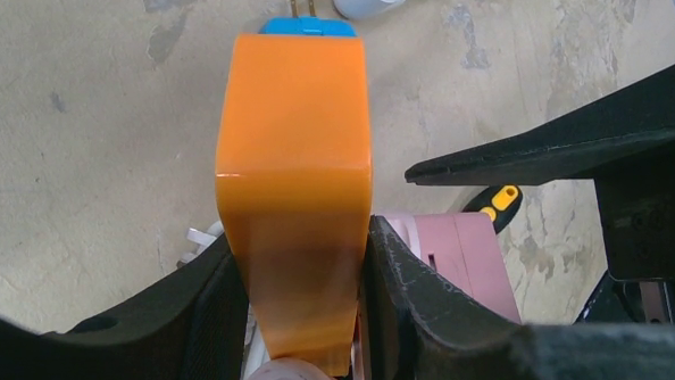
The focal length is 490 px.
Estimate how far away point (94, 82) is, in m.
0.250
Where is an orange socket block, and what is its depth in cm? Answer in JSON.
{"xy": [294, 170], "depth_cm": 9.3}
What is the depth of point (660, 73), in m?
0.134
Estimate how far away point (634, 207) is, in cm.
17.1
